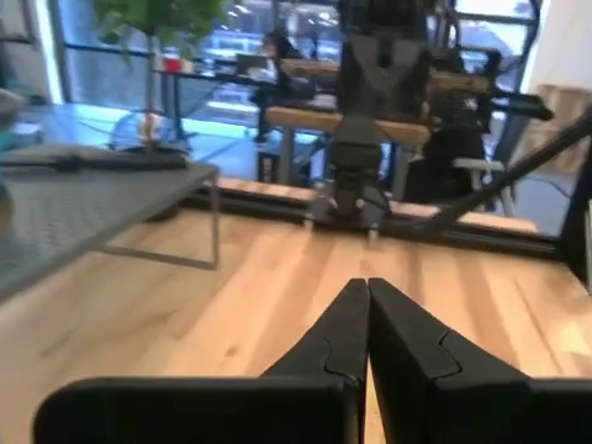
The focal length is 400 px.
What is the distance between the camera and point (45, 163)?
0.424 m

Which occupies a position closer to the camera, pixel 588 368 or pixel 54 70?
pixel 588 368

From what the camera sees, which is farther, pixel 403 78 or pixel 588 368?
pixel 588 368

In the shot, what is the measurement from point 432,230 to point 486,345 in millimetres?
255

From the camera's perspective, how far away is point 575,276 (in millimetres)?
550

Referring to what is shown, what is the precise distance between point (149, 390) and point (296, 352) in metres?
0.034

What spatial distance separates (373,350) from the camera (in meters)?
0.087

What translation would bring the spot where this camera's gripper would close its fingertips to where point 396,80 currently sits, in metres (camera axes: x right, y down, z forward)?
(0.058, -0.131, 0.201)

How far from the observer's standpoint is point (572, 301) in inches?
19.10

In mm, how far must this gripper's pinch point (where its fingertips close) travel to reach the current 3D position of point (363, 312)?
29

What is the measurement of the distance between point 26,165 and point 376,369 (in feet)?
1.480

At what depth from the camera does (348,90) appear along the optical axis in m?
0.332

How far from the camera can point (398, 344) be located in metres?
0.070

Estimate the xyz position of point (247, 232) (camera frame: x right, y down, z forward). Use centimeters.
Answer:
(-7.4, 1.6, 63.4)

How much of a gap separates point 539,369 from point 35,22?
465.3 cm

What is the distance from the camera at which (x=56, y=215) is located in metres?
0.317

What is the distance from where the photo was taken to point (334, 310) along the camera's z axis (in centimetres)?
8.3

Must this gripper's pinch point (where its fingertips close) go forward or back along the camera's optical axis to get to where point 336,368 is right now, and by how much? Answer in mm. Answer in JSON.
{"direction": "back", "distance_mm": 49}

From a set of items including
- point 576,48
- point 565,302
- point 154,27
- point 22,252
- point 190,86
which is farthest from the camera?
point 190,86

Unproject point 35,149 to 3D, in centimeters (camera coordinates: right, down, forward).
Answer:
(-27.5, -7.6, 45.0)

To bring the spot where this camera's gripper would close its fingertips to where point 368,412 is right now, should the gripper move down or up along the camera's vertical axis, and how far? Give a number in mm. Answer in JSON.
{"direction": "down", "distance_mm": 136}

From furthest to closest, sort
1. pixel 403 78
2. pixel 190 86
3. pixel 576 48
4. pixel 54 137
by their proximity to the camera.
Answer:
1. pixel 190 86
2. pixel 54 137
3. pixel 576 48
4. pixel 403 78

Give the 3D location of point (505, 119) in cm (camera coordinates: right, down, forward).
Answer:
(100.3, -49.5, 182.6)

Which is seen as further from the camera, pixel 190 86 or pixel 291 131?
pixel 190 86

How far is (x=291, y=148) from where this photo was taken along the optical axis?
1966mm

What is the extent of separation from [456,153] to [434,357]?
2.042m
